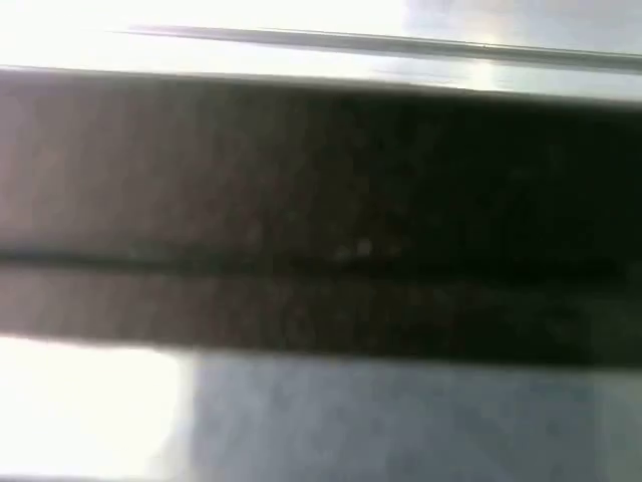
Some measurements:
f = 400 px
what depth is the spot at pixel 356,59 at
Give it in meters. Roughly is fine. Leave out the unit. 0.19
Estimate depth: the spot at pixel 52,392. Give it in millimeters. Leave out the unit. 165
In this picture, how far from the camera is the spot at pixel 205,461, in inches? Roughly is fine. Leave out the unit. 6
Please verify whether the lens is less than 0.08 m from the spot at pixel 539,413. No
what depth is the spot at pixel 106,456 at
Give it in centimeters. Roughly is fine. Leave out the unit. 16
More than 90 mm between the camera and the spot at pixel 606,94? Yes
